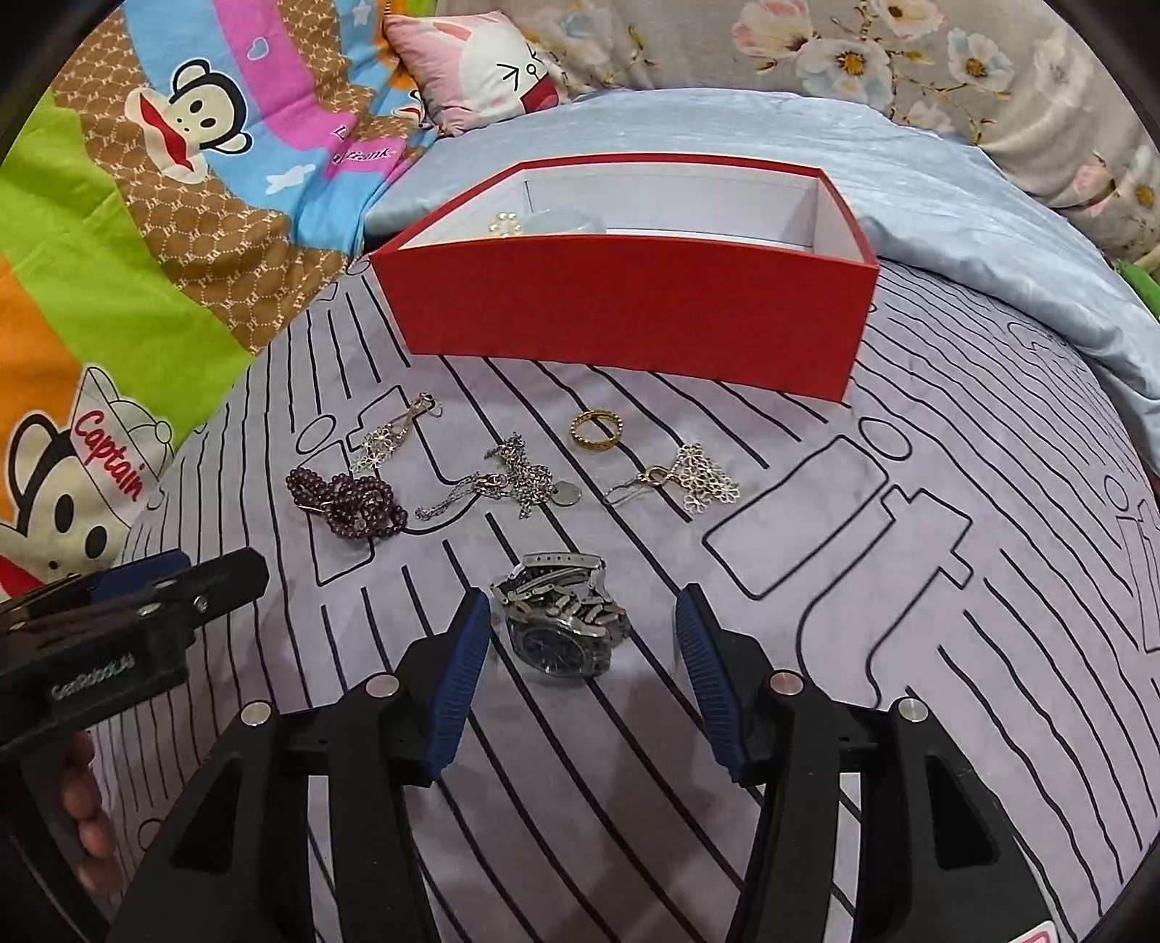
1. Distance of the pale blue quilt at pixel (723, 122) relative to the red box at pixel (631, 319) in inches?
23.9 inches
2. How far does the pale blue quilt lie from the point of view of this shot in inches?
19.3 inches
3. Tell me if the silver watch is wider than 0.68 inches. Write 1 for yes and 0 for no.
1
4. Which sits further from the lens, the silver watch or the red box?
the red box
